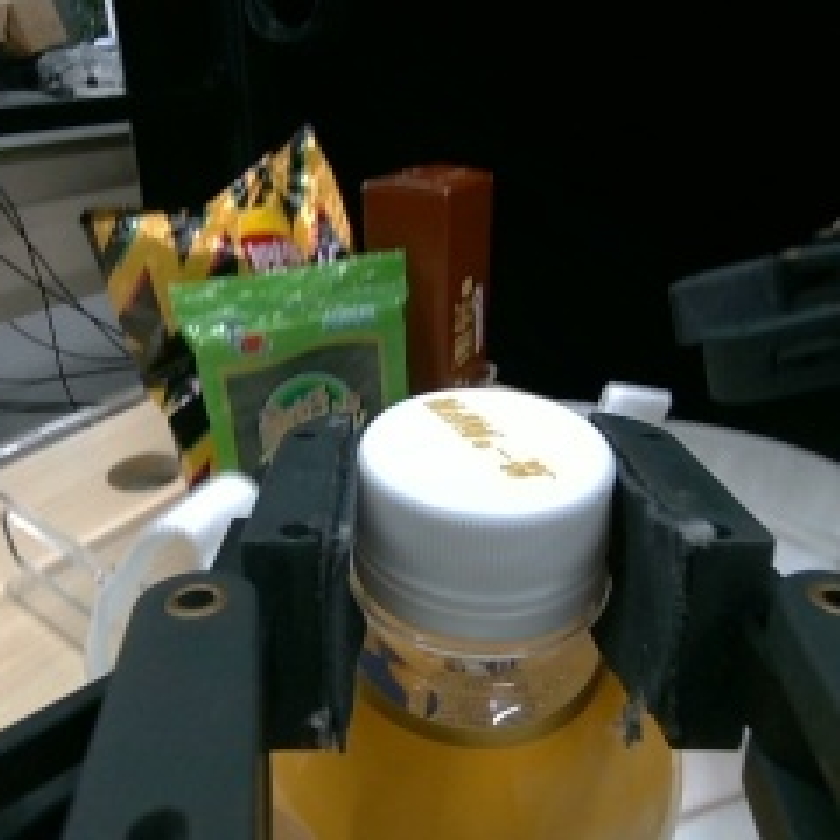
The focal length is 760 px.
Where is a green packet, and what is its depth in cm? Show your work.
Pixel: (292, 334)
Edges: (202, 380), (402, 347)
Apparent span = sqrt((402 - 202)^2 + (380 - 347)^2) = 203 px
Real span: about 10.1 cm
Distance from the camera = focal length * real span / apparent span = 760 * 10.1 / 203 = 37.8 cm
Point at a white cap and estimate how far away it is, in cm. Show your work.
Pixel: (484, 463)
Edges: (363, 510), (608, 518)
Apparent span = sqrt((608 - 363)^2 + (518 - 510)^2) = 245 px
Real span: about 2.5 cm
Distance from the camera = focal length * real span / apparent span = 760 * 2.5 / 245 = 7.8 cm
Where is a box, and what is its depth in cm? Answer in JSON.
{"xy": [428, 201], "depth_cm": 37.7}
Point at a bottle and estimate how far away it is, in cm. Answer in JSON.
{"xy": [488, 754], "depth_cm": 7.8}
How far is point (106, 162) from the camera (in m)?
1.63
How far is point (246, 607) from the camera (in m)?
0.07
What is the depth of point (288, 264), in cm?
39.6
